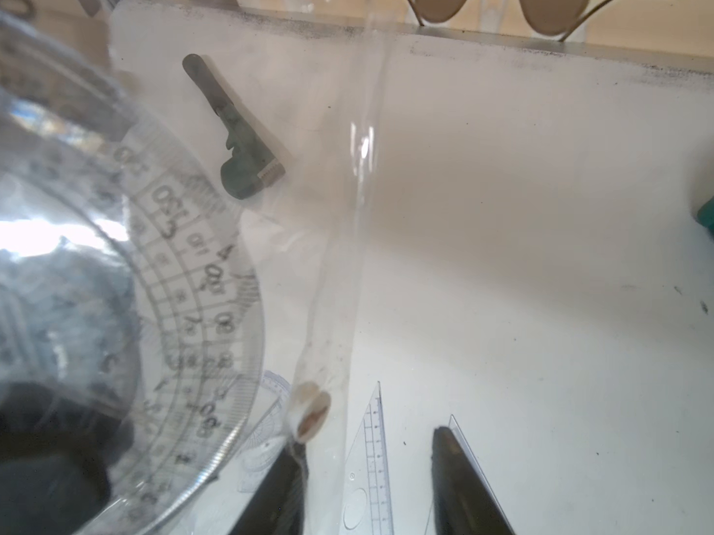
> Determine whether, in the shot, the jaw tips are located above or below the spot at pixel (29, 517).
Above.
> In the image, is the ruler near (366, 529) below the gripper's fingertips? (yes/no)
Yes.
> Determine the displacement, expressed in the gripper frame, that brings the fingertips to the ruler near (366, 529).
Right: 0.2 cm, then down: 19.0 cm, then forward: 7.7 cm.
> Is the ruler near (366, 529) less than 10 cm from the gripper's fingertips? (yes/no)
No.
